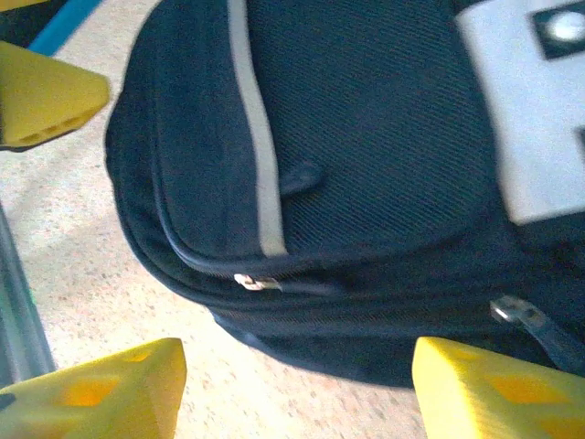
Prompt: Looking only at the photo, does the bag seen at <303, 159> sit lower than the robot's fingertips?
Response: No.

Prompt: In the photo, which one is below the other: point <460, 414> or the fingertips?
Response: Point <460, 414>.

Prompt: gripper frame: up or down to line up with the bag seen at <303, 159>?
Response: Up.

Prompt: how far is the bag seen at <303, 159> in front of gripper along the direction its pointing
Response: 3.8 inches.

